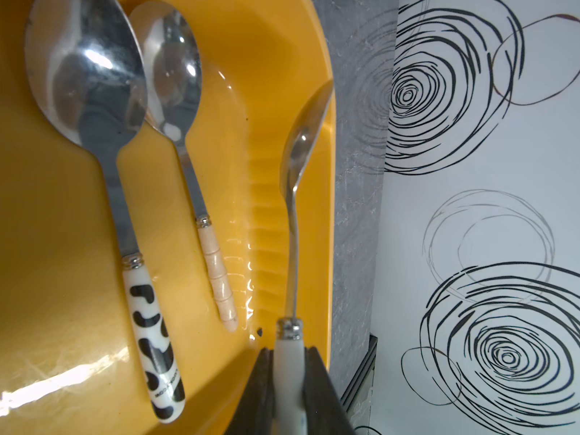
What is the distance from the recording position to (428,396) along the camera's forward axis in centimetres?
53.5

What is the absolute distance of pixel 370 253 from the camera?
1.531 ft

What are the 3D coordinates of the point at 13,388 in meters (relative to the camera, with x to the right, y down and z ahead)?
(-0.099, 0.057, 0.085)

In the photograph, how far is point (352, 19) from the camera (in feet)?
0.966

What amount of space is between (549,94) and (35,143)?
0.614 metres

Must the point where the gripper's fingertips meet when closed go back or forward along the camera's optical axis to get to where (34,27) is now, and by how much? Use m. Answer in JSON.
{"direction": "back", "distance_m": 0.022}

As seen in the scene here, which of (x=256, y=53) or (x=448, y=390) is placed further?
(x=448, y=390)

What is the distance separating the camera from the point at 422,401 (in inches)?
21.36

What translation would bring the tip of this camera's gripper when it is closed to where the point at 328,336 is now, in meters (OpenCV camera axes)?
(0.027, 0.024, 0.070)

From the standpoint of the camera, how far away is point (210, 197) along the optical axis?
0.148m

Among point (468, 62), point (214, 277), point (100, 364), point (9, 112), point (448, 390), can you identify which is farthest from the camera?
point (448, 390)

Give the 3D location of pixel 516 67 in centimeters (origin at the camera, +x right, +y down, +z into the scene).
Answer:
(37.9, -23.5, 41.6)

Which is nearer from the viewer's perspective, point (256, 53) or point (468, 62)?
point (256, 53)

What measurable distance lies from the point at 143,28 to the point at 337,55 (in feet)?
0.766

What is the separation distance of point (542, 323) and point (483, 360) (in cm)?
11.9

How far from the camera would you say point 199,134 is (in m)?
0.138

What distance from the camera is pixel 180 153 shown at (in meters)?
0.128

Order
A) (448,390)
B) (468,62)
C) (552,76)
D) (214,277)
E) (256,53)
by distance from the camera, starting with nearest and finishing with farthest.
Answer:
(256,53) < (214,277) < (552,76) < (468,62) < (448,390)

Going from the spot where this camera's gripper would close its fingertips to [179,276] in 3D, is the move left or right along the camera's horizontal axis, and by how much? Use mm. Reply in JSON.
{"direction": "left", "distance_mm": 62}

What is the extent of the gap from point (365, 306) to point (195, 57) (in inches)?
18.88

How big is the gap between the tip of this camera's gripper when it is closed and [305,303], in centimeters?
7.5

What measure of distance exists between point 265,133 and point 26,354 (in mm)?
147

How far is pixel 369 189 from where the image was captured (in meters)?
0.420

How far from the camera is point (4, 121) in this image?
0.078 metres

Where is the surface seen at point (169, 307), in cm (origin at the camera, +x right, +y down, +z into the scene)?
(-6.8, 4.7, 13.4)

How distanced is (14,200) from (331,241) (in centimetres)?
14.1

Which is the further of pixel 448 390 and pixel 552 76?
pixel 448 390
